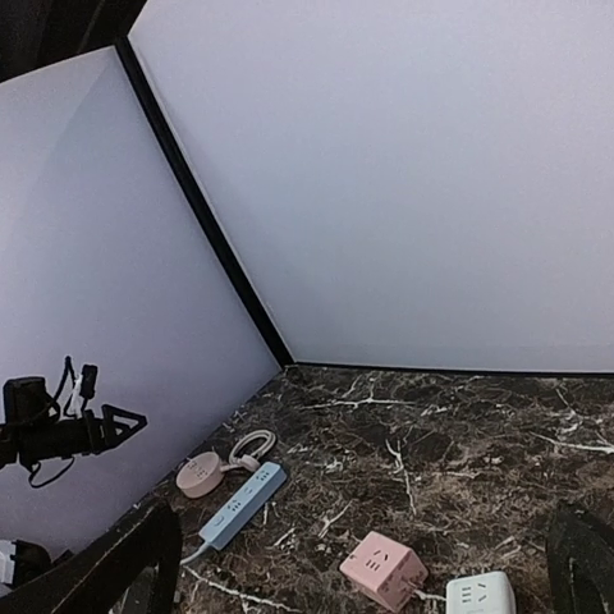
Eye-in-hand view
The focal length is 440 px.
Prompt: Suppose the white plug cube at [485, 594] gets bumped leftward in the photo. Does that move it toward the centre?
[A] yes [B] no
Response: [A] yes

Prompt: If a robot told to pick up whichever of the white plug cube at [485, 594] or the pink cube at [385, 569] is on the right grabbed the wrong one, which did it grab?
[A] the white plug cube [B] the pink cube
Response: [B] the pink cube

